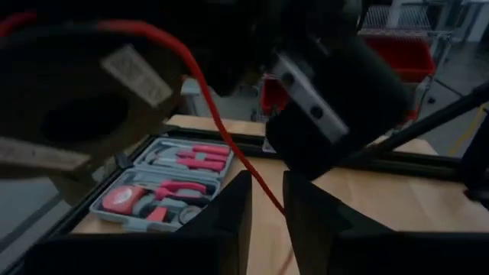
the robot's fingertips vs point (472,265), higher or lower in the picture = higher
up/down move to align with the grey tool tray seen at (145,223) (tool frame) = 7.9 inches down
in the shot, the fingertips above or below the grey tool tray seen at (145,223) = above
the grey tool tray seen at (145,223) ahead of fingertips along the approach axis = 8.7 inches
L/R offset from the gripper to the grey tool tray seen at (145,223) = 6.7 inches left
